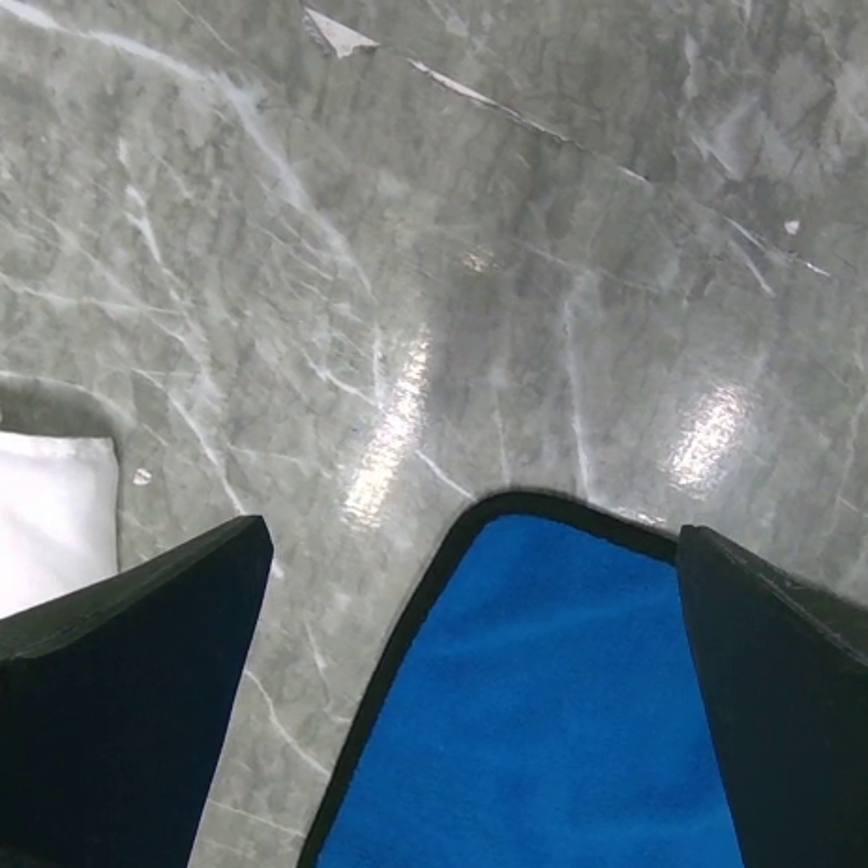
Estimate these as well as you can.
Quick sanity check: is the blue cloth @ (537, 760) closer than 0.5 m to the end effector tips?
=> Yes
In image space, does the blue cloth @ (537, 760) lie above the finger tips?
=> No
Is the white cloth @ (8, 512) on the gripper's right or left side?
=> Left
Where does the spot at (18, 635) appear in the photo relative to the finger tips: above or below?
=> Below
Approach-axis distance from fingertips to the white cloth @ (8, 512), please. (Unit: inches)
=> 2.7 in
